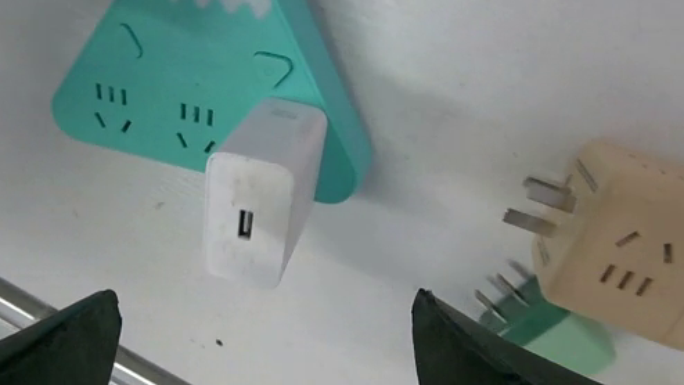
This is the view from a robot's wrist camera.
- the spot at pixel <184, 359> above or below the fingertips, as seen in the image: below
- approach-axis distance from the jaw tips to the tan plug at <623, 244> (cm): 3.8
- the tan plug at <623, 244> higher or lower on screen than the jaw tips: higher
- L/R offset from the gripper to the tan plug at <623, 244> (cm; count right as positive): 12.3
